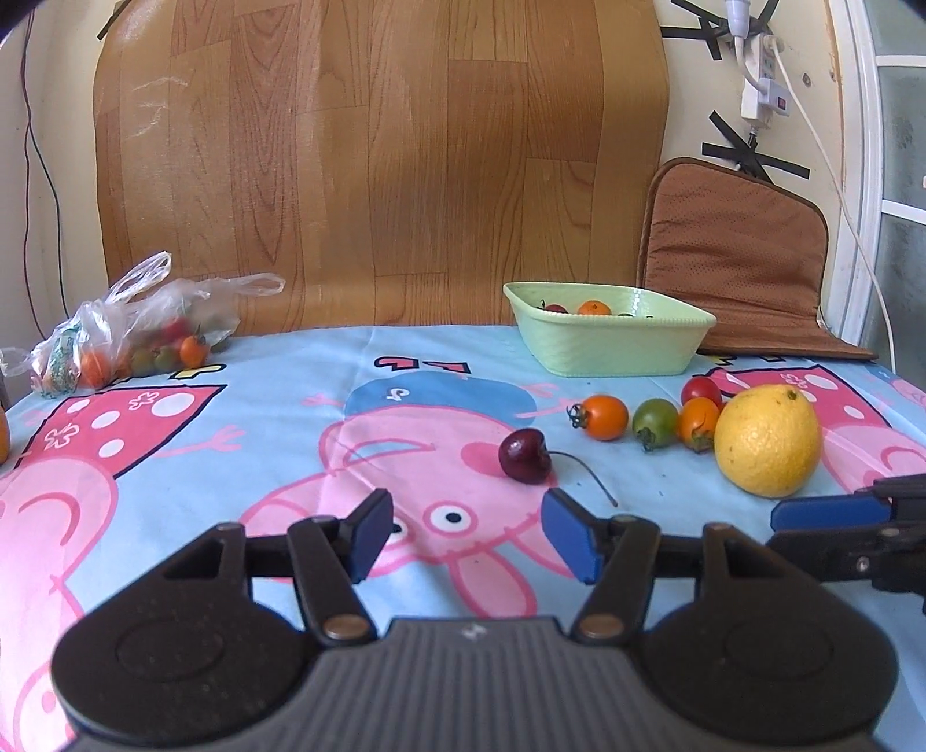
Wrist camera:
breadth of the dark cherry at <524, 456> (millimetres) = 25
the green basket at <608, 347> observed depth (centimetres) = 32.5
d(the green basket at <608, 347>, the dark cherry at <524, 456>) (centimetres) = 15.5
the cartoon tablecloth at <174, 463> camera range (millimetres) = 218
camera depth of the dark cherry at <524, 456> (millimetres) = 212
